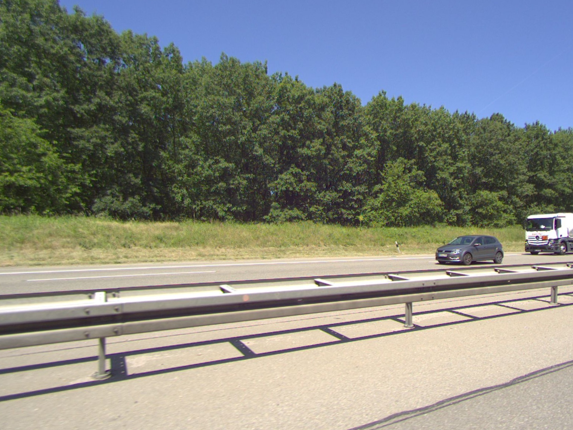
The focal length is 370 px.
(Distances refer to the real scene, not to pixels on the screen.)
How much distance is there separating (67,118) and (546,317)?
3525 cm

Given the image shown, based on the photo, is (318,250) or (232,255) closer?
(232,255)

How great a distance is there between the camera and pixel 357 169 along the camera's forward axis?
45531mm

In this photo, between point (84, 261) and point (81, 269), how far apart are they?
5.45 metres

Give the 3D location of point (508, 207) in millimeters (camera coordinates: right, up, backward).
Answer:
(35423, 1175, -56844)

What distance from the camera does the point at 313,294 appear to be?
4.30 meters

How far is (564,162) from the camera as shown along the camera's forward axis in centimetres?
6586

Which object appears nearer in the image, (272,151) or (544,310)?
(544,310)

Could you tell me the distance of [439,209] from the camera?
49.7m

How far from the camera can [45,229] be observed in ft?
72.7

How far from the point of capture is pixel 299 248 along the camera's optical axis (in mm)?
26451

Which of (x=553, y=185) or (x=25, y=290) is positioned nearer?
(x=25, y=290)

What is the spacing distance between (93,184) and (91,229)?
17274 mm

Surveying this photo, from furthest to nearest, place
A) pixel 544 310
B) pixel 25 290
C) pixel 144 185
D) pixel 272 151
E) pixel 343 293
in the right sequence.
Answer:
pixel 272 151, pixel 144 185, pixel 25 290, pixel 544 310, pixel 343 293

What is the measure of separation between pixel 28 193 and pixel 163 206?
12.9 m

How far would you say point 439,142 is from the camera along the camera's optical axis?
5192cm

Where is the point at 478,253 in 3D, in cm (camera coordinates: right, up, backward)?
(973, -190, -1815)

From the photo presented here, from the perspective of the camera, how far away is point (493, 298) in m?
7.30

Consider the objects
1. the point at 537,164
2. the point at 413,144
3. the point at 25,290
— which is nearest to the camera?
the point at 25,290

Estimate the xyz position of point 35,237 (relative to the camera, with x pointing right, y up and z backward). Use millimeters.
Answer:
(-13676, -1216, -21320)

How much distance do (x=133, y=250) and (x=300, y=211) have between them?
21321mm

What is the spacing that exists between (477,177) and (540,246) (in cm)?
3493

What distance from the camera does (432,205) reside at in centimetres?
4881
